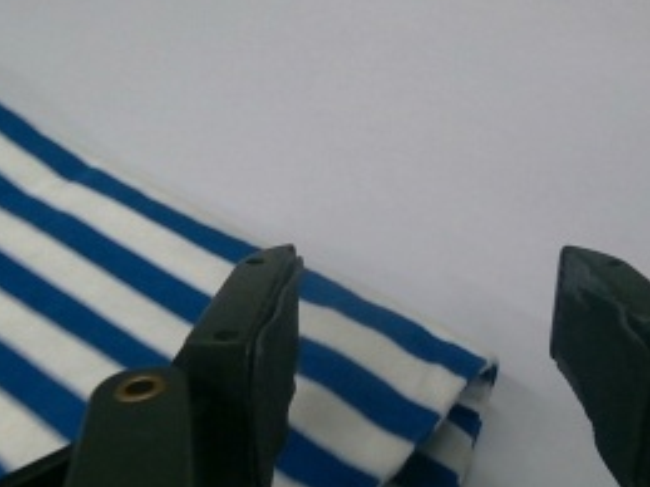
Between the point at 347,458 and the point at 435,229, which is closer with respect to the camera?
the point at 347,458

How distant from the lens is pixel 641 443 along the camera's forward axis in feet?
0.22

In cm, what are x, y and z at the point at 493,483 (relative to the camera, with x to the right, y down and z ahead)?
(4.0, 5.7, 12.6)

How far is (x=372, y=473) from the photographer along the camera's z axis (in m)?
0.10

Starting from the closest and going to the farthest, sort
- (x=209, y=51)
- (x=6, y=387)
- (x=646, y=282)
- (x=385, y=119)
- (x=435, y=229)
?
(x=646, y=282)
(x=6, y=387)
(x=435, y=229)
(x=385, y=119)
(x=209, y=51)

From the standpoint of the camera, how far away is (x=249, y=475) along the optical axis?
0.07m

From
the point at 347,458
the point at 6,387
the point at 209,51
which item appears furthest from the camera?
the point at 209,51

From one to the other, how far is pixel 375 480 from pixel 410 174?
114 millimetres

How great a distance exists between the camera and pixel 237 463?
2.83 inches

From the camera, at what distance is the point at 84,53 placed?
0.23 m

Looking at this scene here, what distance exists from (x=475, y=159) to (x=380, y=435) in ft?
0.39

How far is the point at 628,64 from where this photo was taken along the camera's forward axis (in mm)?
231

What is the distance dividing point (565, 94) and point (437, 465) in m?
0.17

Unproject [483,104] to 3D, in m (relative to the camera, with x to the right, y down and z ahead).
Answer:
(0.063, -0.056, 0.214)

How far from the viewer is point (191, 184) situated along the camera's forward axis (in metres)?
0.19

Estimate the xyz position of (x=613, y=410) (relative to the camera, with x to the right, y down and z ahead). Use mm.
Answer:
(42, 24, 75)

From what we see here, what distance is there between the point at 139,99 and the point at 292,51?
0.07 meters

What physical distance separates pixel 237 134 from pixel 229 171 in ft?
0.06

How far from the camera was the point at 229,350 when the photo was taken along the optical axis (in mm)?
69

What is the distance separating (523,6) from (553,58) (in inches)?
1.77

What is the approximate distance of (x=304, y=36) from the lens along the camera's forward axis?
24.2cm

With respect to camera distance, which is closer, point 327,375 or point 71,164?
point 327,375

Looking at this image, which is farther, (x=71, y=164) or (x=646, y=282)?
(x=71, y=164)
